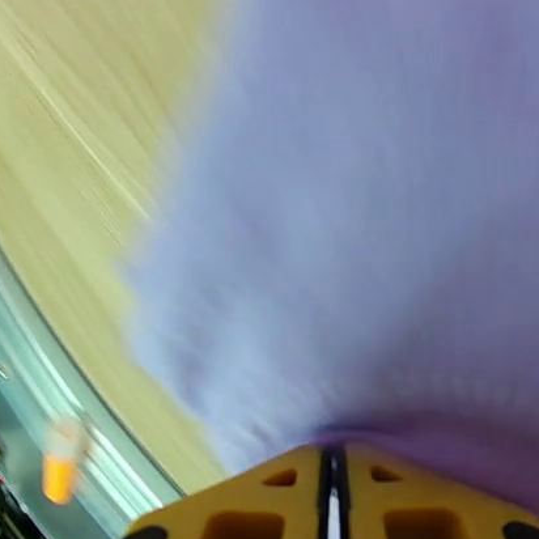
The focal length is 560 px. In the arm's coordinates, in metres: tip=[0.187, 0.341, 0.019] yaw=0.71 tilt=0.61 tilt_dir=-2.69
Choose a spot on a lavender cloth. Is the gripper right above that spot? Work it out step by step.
Lavender cloth: at (496, 225)
Where the gripper would land: (367, 436)
Error right in the image ~ 0.018 m
Error up in the image ~ 0.047 m
Image right, in the arm's axes = (cos(yaw), sin(yaw)) = (cos(0.71), sin(0.71)) = (0.758, 0.652)
Image up, in the arm's axes = (-sin(yaw), cos(yaw)) = (-0.652, 0.758)
Move = error right * image right + error up * image up = 0.018 * (0.758, 0.652) + 0.047 * (-0.652, 0.758) = (-0.017, 0.047) m
Target = tip + move = (0.187, 0.341) + (-0.017, 0.047) = (0.170, 0.388) m
Distance to move = sqrt((-0.017)**2 + 0.047**2) = 0.050 m
Lined up (within 0.02 m)? 0.050 >= 0.02, so no
